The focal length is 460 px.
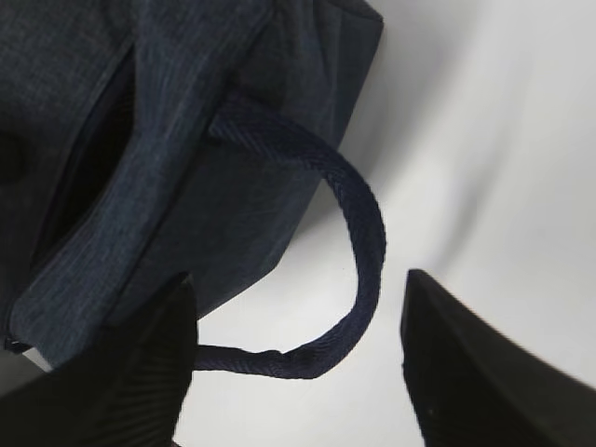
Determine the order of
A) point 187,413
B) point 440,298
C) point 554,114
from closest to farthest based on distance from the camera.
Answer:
point 440,298
point 554,114
point 187,413

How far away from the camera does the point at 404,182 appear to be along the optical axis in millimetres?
297

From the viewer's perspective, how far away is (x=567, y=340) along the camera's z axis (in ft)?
0.89

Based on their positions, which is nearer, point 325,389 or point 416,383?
point 416,383

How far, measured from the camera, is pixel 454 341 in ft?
0.28

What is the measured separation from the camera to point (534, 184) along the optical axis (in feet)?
0.88

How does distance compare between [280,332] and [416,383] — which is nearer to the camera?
[416,383]

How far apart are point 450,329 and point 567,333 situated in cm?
22.8

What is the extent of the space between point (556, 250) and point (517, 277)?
0.087 feet

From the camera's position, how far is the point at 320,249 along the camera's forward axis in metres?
0.33

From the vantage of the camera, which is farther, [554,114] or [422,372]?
[554,114]

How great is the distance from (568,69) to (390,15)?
10.8 centimetres

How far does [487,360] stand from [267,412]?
1.046 ft

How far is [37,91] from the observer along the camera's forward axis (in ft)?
0.66

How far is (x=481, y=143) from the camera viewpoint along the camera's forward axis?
0.910 feet

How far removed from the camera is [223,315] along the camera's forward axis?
364mm

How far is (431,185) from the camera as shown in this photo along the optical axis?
11.45 inches

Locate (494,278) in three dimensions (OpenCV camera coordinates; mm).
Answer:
(119, 44, 283)

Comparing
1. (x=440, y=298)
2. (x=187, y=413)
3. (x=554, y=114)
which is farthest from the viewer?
(x=187, y=413)

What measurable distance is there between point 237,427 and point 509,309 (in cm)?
23.3

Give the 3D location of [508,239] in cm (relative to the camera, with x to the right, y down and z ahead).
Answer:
(12.6, 2.0, 27.8)

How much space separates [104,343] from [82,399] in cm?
1.8

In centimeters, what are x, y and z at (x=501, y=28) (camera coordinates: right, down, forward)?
(11.7, -10.4, 26.8)
